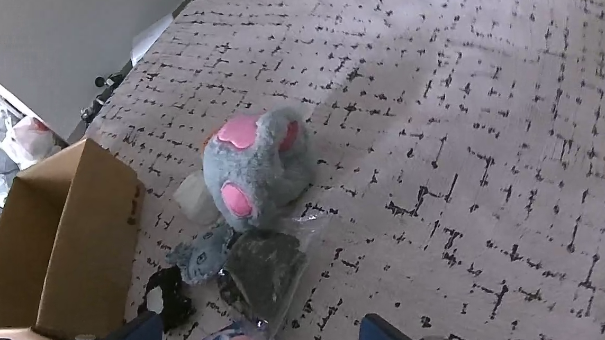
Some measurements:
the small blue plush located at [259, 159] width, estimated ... 8.8 cm
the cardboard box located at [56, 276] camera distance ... 29.3 cm
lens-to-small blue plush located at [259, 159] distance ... 27.2 cm
